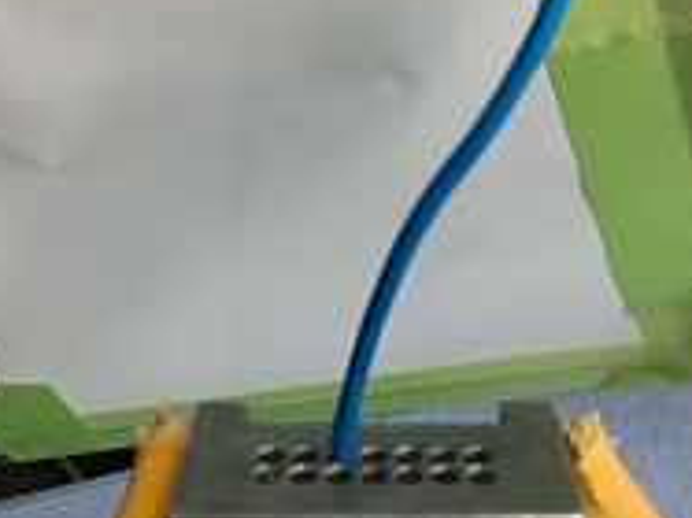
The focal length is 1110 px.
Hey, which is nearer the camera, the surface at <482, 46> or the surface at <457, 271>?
the surface at <482, 46>
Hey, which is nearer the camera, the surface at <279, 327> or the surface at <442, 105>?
the surface at <442, 105>
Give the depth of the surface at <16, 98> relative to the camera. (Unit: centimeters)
35.8 centimeters
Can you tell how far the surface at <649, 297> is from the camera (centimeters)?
36.5 centimeters
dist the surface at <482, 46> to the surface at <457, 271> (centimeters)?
9.3 centimeters
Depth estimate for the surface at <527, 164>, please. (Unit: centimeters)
32.9 centimeters
